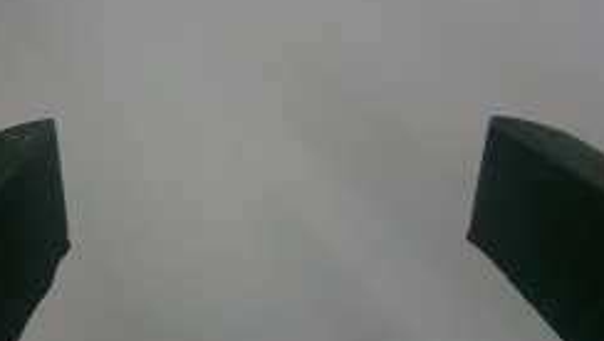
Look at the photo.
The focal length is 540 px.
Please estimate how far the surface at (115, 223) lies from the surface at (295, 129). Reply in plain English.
8.6 cm or so.
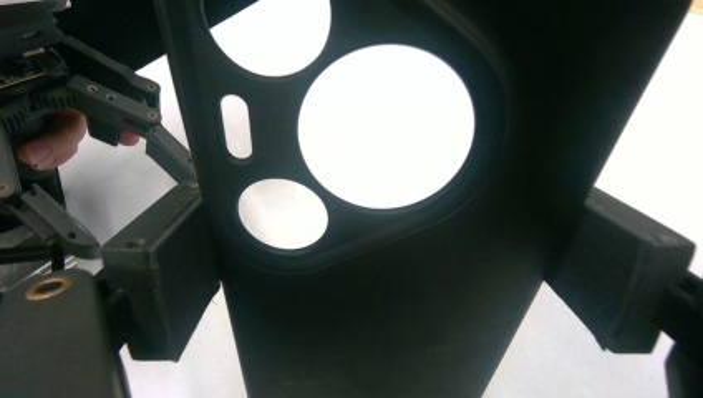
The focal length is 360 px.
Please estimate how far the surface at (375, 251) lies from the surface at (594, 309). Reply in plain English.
4.6 cm or so.
